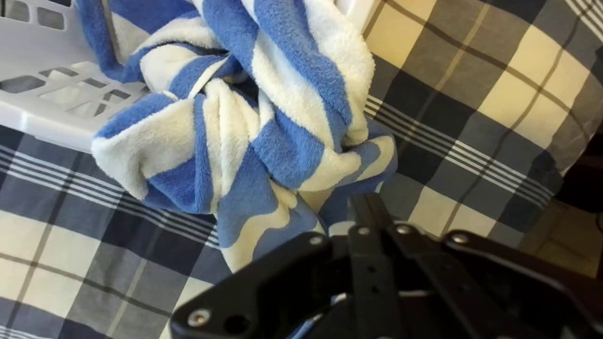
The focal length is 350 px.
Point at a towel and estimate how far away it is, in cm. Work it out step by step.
Position in the image: (248, 145)
Endpoints: (92, 141), (363, 115)
Size in the image = sqrt((363 - 92)^2 + (141 - 115)^2) = 272 px
Real size: about 24.8 cm
Distance = focal length * real size / size in the image = 350 * 24.8 / 272 = 31.9 cm
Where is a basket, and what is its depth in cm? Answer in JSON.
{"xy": [61, 99], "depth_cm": 35.2}
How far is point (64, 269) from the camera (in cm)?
57.5
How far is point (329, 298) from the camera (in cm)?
12.5
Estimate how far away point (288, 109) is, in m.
0.33
